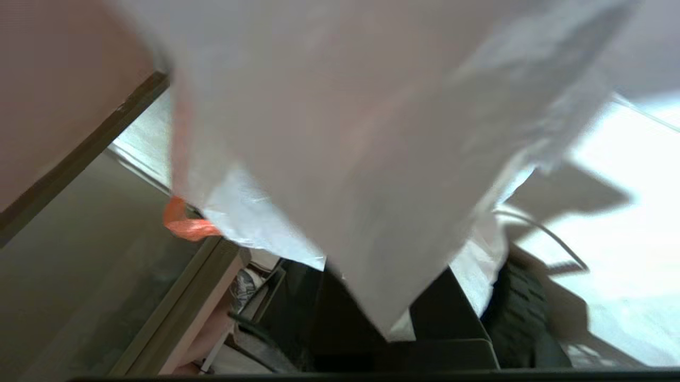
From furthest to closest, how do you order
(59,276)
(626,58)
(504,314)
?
(59,276) → (504,314) → (626,58)

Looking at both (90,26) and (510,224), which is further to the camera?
(510,224)

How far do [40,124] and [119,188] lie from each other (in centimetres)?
72.5

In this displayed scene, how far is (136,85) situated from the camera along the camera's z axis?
0.381m

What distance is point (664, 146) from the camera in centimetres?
26.7

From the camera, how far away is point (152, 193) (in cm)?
100.5

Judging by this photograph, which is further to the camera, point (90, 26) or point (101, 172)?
point (101, 172)

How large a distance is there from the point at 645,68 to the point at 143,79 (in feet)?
1.474

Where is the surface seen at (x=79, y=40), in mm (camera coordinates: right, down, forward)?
(-218, -132, 293)

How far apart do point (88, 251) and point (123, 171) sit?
22.8 centimetres

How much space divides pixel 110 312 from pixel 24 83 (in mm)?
846

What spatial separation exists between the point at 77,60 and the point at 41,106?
5.0 cm

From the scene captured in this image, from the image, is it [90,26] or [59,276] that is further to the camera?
[59,276]

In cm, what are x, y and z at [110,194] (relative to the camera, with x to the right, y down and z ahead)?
(-60.8, -0.4, 92.9)

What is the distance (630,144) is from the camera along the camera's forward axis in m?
0.276

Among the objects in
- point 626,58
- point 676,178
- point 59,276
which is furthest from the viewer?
point 59,276

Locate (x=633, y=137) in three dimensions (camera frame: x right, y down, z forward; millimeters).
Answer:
(232, -47, 269)

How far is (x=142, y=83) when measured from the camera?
0.389 m

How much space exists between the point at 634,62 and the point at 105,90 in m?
0.442

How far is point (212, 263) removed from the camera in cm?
109.7

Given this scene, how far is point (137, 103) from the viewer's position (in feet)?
1.312

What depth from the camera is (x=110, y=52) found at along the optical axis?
32.7 cm

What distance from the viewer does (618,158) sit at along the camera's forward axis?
0.290m
